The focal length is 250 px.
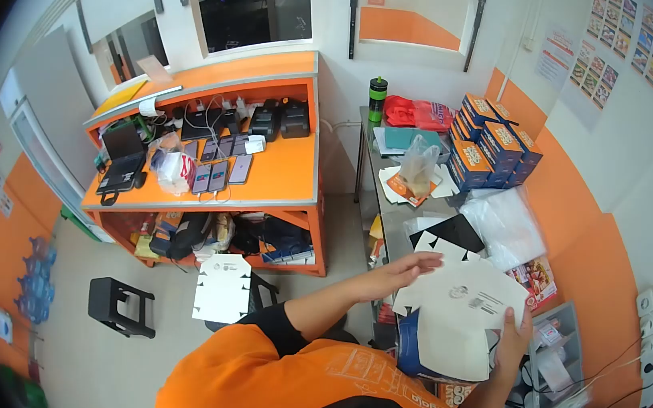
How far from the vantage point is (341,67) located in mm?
1114

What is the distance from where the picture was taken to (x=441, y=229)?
8.330ft

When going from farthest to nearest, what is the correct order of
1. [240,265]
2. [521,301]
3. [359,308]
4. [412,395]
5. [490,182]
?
[359,308] > [240,265] > [490,182] > [521,301] > [412,395]

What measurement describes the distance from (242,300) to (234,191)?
19.29 inches

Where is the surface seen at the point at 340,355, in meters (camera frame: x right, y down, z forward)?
(0.017, 0.206, 0.289)

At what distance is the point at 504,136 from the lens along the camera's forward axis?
2.462 feet

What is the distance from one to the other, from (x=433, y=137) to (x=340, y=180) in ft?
2.95

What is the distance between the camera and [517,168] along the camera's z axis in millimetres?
786

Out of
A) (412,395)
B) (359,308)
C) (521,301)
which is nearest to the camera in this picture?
(412,395)

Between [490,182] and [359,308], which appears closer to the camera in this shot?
[490,182]

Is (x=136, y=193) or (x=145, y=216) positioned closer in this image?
(x=136, y=193)

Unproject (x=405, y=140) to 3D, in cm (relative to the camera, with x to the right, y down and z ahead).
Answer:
(35.6, -28.7, 104.2)

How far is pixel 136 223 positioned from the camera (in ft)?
4.44

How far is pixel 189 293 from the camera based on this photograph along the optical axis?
1.36 metres

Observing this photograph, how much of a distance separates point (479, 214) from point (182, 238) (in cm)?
151.5

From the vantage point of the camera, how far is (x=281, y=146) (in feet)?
3.58

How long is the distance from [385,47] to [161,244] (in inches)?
68.21

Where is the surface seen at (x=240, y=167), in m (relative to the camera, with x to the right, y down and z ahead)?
(-0.367, -0.152, 0.997)

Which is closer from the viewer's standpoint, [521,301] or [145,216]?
[521,301]

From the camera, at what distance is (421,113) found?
1106 mm

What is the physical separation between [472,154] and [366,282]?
30.80 inches

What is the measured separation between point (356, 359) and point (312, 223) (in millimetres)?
765

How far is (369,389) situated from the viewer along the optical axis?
0.764ft
